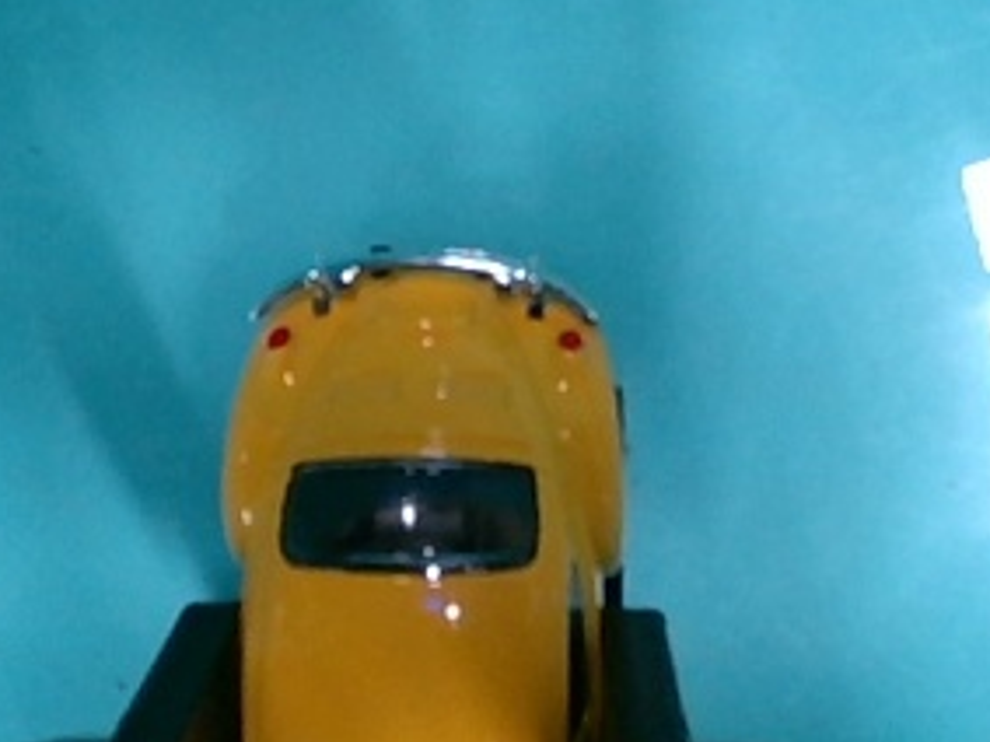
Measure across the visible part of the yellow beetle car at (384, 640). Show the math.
True size: about 3.7 cm
Endpoints: (243, 640), (599, 640)
Size in the image = 599 - 243 = 356 px
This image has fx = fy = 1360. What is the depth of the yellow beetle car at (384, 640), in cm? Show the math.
Distance from the camera = focal length * true size / size in the image = 1360 * 3.7 / 356 = 14.1 cm
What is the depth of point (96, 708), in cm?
18.4
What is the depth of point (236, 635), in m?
0.15
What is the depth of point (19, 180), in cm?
16.4
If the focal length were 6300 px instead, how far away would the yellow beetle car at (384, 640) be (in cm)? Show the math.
Distance from the camera = focal length * true size / size in the image = 6300 * 3.7 / 356 = 65.5 cm
